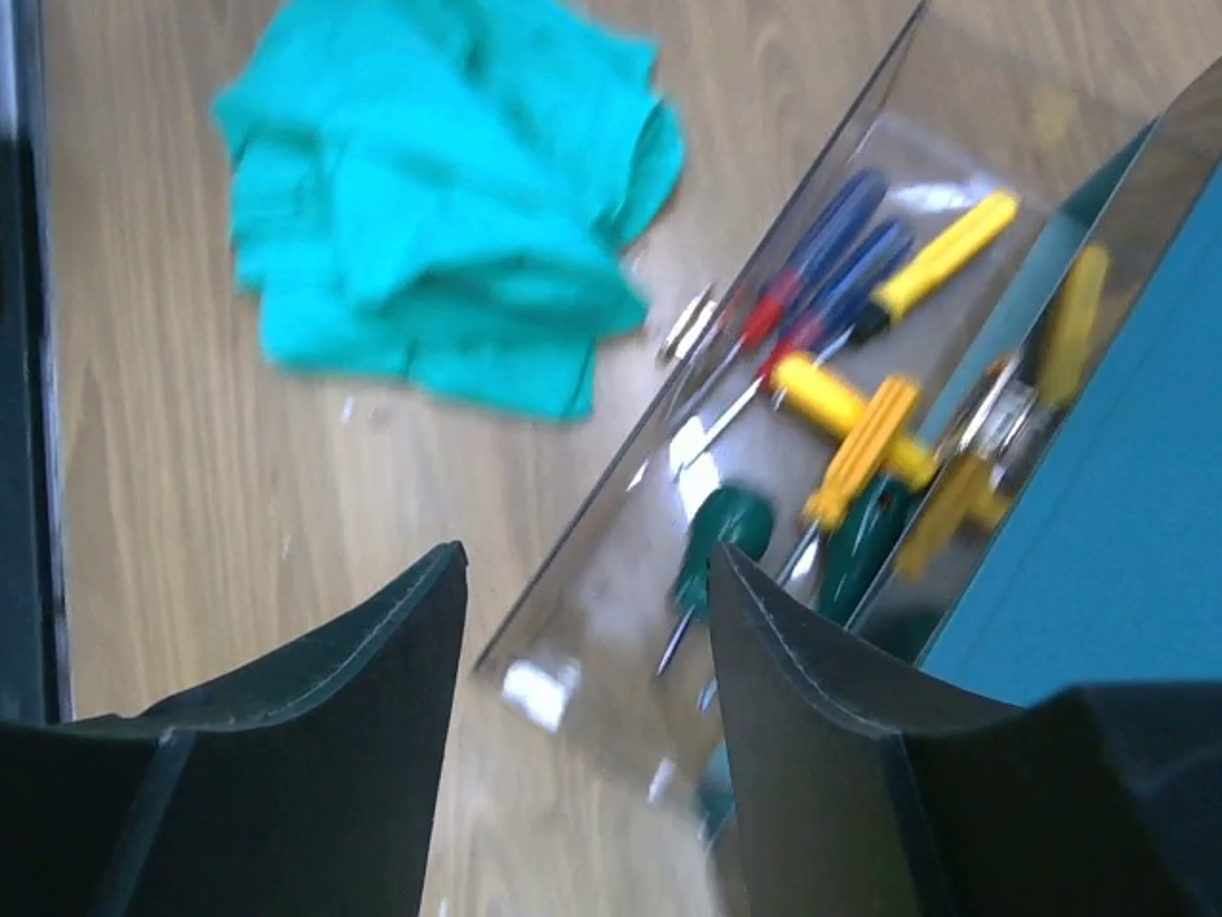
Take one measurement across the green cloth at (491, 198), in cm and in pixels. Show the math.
True size ≈ 20.7 cm
Edges: (227, 145), (643, 229)
Apparent size = √((643 - 227)² + (229 - 145)²) = 424 px
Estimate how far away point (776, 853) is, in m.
0.088
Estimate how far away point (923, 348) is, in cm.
35.4
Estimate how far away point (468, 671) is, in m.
0.343
